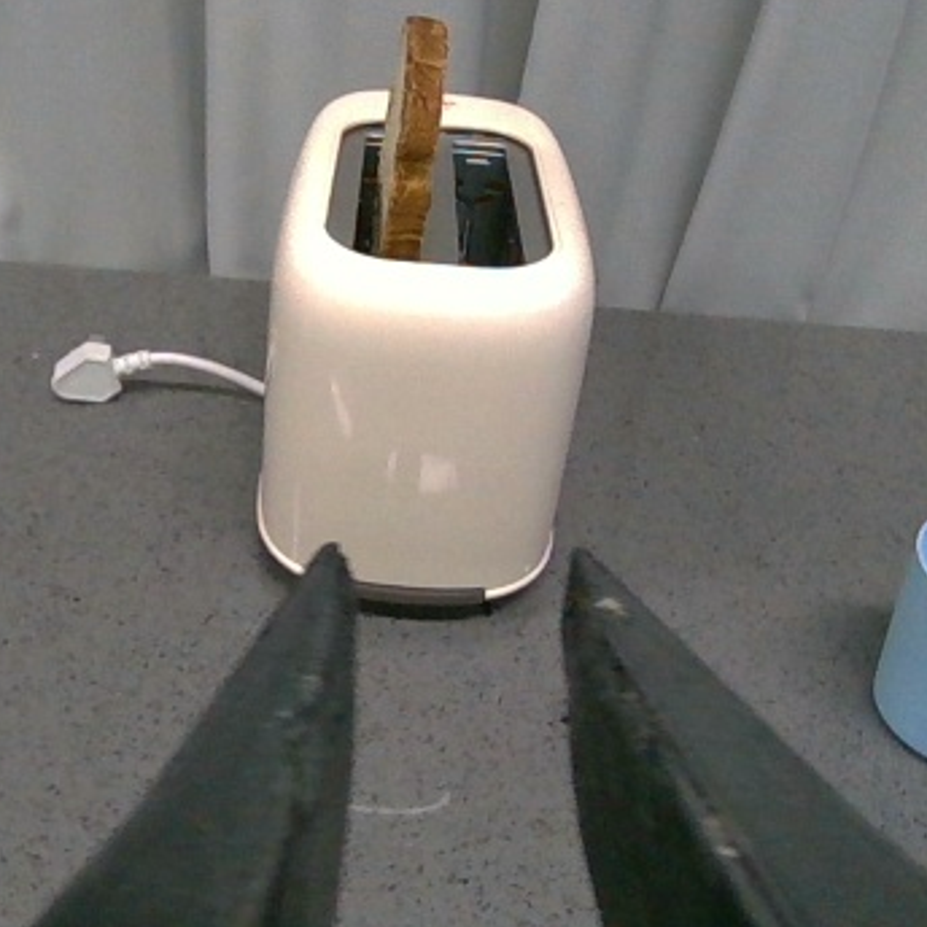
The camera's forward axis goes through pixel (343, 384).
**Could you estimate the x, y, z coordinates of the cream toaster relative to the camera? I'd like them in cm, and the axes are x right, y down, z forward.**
[3.1, -0.5, 40.5]

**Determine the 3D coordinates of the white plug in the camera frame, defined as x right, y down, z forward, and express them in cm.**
[-13.7, -0.8, 59.3]

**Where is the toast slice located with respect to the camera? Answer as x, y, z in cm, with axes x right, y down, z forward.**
[2.6, -9.1, 39.2]

